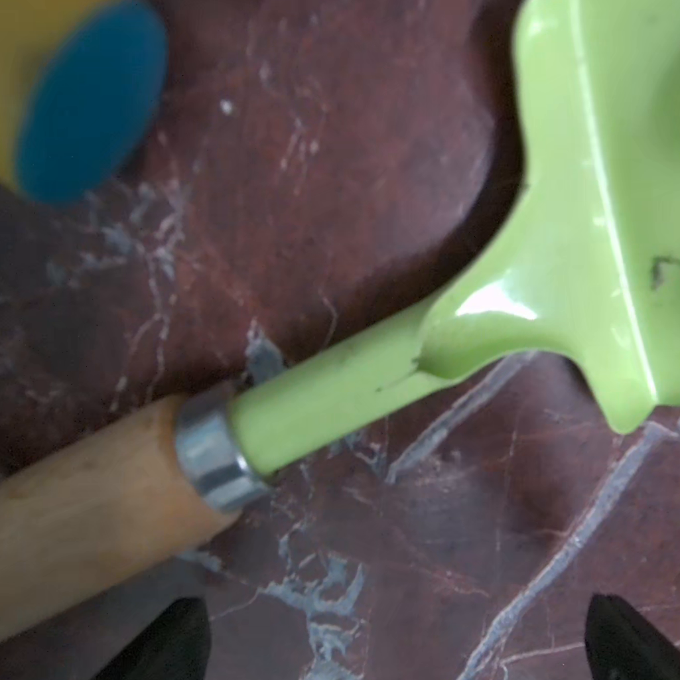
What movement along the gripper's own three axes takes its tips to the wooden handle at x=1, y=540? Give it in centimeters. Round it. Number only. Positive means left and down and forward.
6, -3, -1
